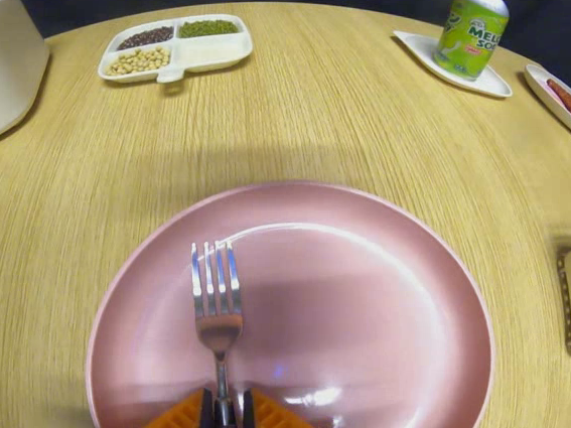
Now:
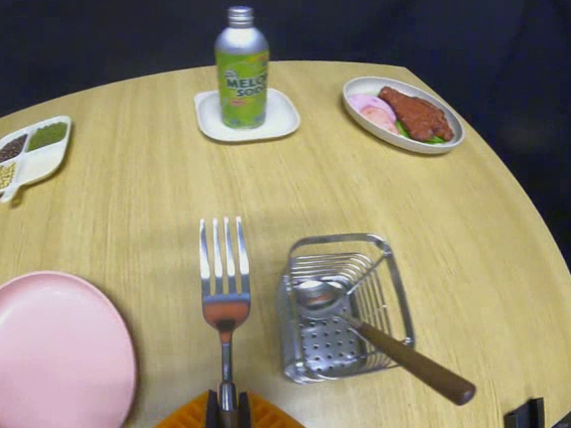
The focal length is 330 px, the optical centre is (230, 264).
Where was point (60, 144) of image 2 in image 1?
[237, 36]
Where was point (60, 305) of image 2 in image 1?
[320, 243]
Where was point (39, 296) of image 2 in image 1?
[271, 224]
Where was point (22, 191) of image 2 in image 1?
[186, 78]
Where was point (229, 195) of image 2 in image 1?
[483, 136]
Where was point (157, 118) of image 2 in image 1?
[357, 42]
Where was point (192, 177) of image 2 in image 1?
[440, 109]
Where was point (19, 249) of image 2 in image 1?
[195, 150]
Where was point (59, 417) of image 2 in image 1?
out of view
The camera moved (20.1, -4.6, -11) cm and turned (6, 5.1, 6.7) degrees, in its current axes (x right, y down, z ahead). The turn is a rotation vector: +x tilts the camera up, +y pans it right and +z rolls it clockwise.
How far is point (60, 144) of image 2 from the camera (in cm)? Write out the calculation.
In image 1: (237, 36)
Lens distortion: too large to triangulate
Estimated depth ≈ 40.6 cm
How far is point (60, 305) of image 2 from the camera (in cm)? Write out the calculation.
In image 1: (320, 243)
Lens distortion: too large to triangulate
Estimated depth ≈ 29.5 cm
